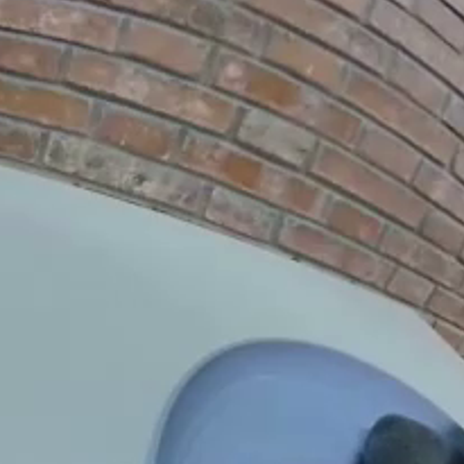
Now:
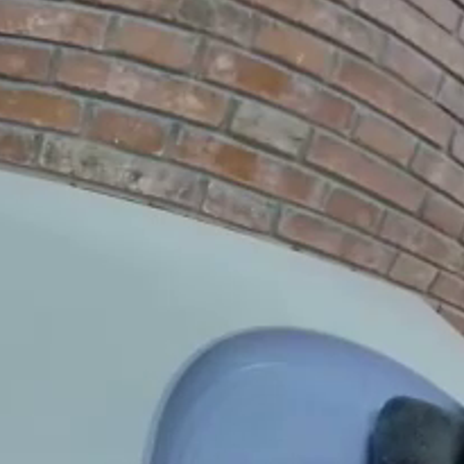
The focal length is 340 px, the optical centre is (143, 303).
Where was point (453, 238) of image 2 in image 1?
[452, 255]
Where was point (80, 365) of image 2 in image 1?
[81, 370]
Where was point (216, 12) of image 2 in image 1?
[228, 20]
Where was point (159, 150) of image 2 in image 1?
[165, 155]
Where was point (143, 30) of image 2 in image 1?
[155, 34]
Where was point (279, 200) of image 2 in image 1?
[282, 210]
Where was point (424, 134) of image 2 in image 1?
[428, 151]
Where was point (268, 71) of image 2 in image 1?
[277, 81]
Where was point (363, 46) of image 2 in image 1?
[372, 61]
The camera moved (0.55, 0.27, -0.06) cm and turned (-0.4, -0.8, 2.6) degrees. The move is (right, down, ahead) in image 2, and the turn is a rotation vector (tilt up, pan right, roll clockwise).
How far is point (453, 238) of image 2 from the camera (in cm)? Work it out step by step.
Match in image 1: (452, 255)
Lens distortion: too large to triangulate
Depth by eye ~ 50.1 cm
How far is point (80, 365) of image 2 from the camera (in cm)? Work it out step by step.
Match in image 1: (81, 370)
Lens distortion: small
Corrected for the turn = (81, 370) rotated by (0.4, 0.8, -2.6) degrees = (89, 370)
Disparity in x = 89 - 80 = 9 px, too small to triangulate
Depth by eye ~ 19.3 cm
